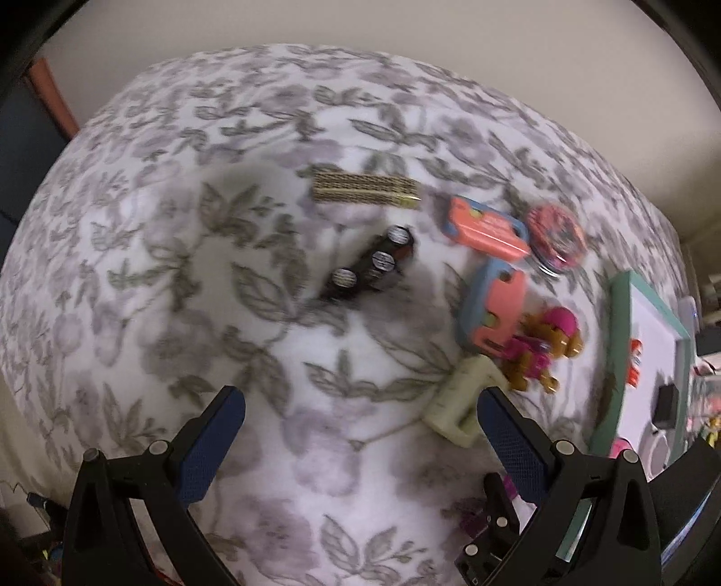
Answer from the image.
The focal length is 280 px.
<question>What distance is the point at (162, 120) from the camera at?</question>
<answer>0.235 m</answer>
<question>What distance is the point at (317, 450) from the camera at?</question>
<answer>0.160 m</answer>
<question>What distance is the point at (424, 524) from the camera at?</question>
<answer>0.148 m</answer>
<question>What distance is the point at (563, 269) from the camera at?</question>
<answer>0.187 m</answer>
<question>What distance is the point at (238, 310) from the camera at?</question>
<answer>0.179 m</answer>
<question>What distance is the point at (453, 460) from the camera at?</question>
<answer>0.163 m</answer>
